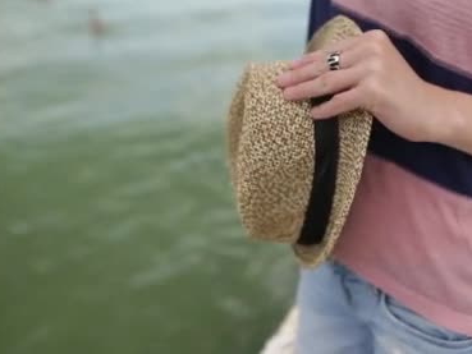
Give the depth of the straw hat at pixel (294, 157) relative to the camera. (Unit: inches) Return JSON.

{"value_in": 41.3}

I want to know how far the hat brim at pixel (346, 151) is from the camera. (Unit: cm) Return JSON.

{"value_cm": 105.3}

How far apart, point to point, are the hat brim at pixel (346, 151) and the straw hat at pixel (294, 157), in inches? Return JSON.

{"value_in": 2.2}

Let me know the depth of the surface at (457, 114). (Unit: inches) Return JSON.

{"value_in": 40.2}

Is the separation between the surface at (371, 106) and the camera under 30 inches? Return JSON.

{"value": false}

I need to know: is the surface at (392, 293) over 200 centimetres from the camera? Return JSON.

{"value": false}

